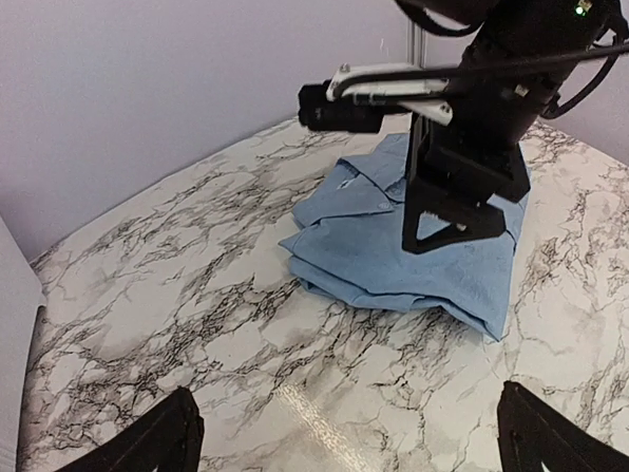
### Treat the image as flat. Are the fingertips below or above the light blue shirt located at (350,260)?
below

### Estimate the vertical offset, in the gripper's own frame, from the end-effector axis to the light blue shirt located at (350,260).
down 0.086 metres

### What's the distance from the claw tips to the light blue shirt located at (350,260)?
0.251 metres

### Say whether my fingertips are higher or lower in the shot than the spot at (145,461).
higher

